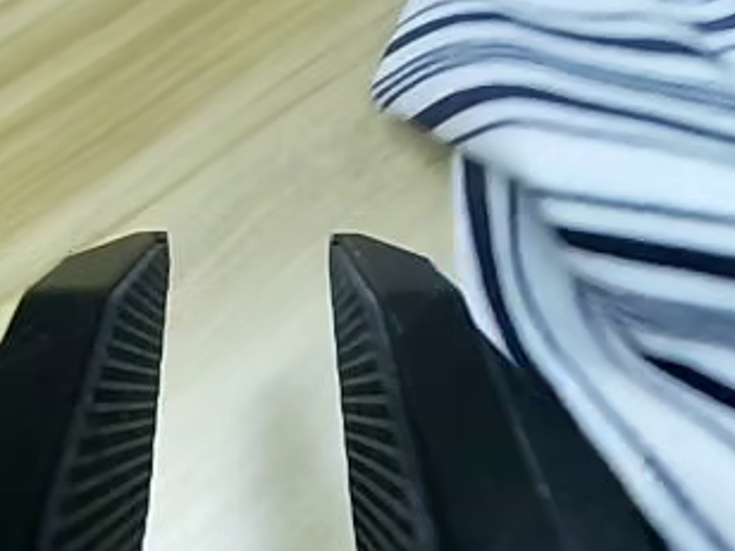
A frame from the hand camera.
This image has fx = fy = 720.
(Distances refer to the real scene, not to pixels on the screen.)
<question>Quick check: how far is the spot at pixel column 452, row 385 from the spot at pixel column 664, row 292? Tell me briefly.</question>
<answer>Just about 6.1 cm.</answer>
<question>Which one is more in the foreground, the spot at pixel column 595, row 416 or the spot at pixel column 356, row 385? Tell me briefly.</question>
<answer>The spot at pixel column 356, row 385 is closer.</answer>
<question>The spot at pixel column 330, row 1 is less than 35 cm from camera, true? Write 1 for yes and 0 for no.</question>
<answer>1</answer>
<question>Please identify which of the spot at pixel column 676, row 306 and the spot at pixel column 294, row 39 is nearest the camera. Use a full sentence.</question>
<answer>The nearer one is the spot at pixel column 676, row 306.</answer>
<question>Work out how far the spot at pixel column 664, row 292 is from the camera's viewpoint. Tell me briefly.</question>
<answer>11.3 cm or so.</answer>
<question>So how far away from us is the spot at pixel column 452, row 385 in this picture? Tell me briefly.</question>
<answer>Somewhere near 6.5 cm.</answer>
